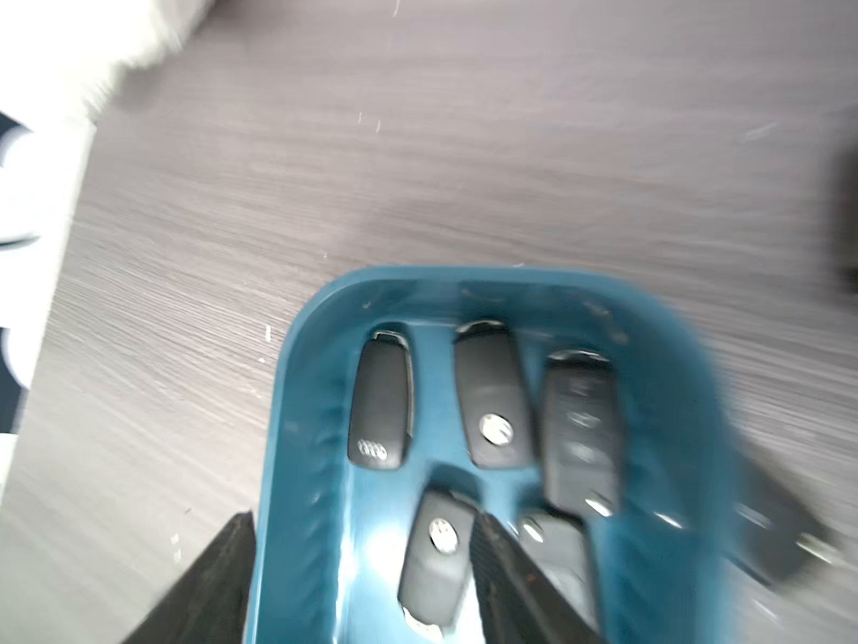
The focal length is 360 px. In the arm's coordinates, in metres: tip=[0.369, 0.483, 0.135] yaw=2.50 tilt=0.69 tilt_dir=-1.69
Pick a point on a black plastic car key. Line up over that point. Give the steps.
Black plastic car key: at (437, 564)
Spot straight below the gripper: (455, 448)
Error right in the image ≈ -0.008 m
Error up in the image ≈ -0.051 m
Image right, in the arm's axes = (cos(yaw), sin(yaw)) = (cos(2.50), sin(2.50)) = (-0.801, 0.598)
Image up, in the arm's axes = (-sin(yaw), cos(yaw)) = (-0.598, -0.801)
Move = error right × image right + error up × image up = -0.008 × (-0.801, 0.598) + (-0.051) × (-0.598, -0.801) = (0.037, 0.036) m
Goal = tip + move = (0.369, 0.483) + (0.037, 0.036) = (0.406, 0.519) m
Length of the move = √(0.037² + 0.036²) = 0.052 m
Already lined up (within 0.02 m)? 0.052 ≥ 0.02, so no
